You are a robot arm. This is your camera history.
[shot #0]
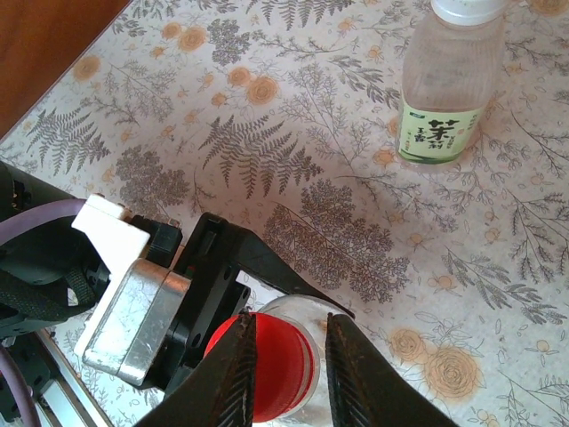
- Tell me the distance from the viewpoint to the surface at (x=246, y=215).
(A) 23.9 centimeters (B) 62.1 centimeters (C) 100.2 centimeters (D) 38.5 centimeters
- (D) 38.5 centimeters
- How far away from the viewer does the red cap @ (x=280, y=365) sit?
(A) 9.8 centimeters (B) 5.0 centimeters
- (A) 9.8 centimeters
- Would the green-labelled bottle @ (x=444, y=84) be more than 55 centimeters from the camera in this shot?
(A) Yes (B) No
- (B) No
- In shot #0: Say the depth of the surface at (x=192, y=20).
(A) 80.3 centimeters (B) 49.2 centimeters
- (B) 49.2 centimeters
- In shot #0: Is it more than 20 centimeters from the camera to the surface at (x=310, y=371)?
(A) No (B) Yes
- (A) No
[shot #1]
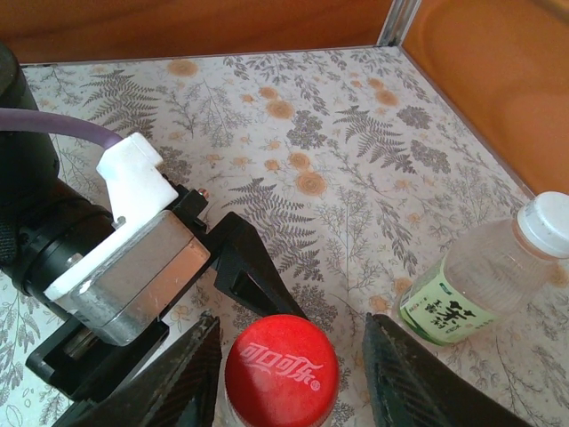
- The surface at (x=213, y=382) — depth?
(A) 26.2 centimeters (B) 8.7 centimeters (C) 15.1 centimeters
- (B) 8.7 centimeters
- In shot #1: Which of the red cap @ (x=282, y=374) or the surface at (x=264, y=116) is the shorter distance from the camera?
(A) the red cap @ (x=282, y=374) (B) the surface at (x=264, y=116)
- (A) the red cap @ (x=282, y=374)
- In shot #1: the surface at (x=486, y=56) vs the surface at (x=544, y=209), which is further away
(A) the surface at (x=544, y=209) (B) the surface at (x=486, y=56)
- (B) the surface at (x=486, y=56)
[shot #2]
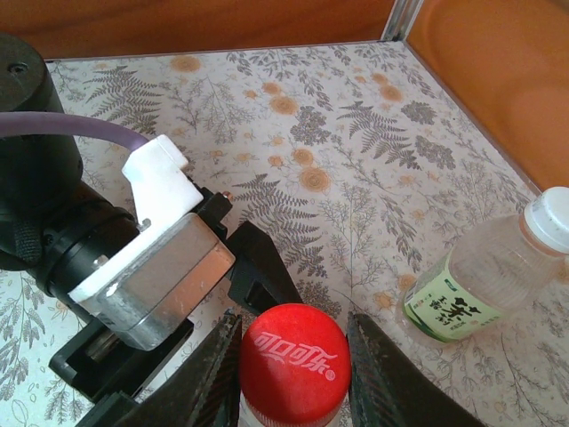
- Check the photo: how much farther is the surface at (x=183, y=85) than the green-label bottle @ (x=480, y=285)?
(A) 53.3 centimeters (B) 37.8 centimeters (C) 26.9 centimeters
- (C) 26.9 centimeters
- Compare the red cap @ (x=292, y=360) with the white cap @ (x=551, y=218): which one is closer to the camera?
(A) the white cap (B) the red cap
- (B) the red cap
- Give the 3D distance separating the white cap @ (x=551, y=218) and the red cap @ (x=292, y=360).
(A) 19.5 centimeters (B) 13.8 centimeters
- (A) 19.5 centimeters
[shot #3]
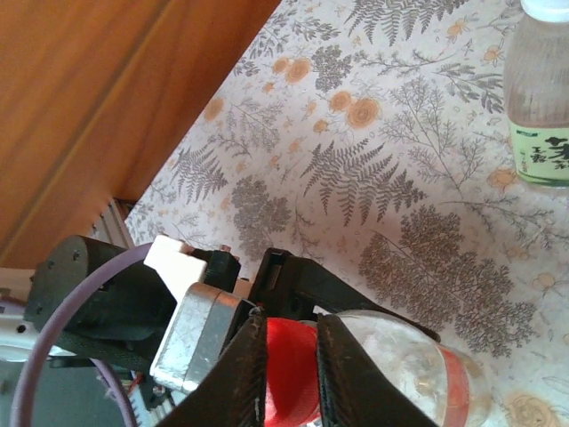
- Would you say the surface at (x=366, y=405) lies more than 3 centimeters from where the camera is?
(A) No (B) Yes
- (B) Yes
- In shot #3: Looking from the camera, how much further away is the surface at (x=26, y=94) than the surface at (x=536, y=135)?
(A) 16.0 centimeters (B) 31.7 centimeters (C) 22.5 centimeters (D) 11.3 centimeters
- (B) 31.7 centimeters
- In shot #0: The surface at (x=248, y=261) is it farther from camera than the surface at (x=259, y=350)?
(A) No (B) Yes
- (B) Yes
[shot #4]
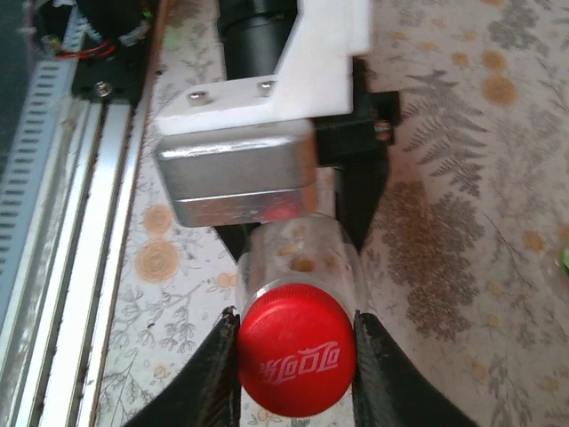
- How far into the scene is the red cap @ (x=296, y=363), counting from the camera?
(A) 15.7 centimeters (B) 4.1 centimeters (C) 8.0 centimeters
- (C) 8.0 centimeters
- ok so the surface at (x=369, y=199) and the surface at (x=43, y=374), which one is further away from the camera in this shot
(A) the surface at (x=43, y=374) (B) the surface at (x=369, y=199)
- (A) the surface at (x=43, y=374)
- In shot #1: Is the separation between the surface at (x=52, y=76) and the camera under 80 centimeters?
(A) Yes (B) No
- (A) Yes
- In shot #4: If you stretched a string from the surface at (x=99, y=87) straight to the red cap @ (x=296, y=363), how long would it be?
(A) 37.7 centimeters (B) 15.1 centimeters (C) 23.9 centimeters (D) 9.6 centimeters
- (A) 37.7 centimeters
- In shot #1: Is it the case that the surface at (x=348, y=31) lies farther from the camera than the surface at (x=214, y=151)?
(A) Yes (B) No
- (A) Yes
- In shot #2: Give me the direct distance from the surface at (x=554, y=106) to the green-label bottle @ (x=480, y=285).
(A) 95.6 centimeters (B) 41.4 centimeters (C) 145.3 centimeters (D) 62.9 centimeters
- (B) 41.4 centimeters
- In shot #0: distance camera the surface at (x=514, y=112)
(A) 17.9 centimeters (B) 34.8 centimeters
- (B) 34.8 centimeters
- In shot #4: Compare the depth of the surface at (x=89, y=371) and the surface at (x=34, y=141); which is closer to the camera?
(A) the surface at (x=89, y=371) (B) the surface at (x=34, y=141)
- (A) the surface at (x=89, y=371)
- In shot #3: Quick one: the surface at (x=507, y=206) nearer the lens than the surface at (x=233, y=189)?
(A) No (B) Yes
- (B) Yes
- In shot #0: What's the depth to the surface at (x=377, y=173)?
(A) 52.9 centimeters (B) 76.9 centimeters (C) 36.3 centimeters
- (C) 36.3 centimeters
